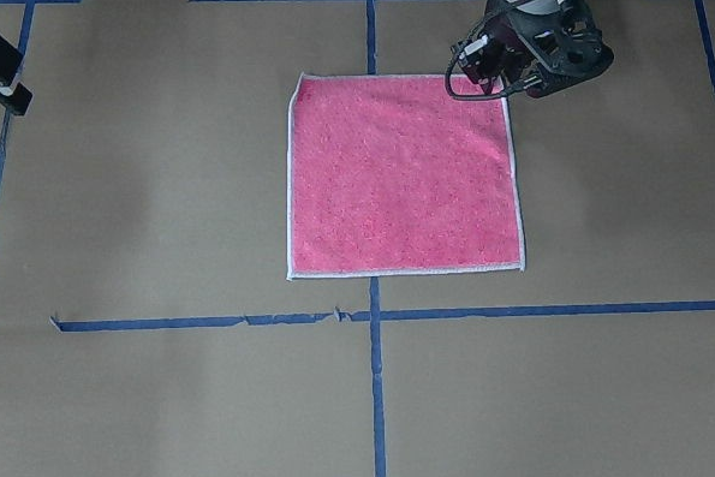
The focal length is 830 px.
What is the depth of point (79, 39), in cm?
95.6
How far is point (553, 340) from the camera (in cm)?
83.2
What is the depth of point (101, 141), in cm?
89.9
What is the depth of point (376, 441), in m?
0.78
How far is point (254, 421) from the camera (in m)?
0.79
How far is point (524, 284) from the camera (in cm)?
85.3
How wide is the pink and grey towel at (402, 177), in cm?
24.9
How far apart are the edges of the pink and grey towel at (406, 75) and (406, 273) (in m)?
0.24
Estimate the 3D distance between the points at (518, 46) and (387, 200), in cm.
21.3
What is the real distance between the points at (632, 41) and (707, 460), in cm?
48.4
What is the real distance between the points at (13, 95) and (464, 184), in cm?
44.5
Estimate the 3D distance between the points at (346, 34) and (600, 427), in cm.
52.1
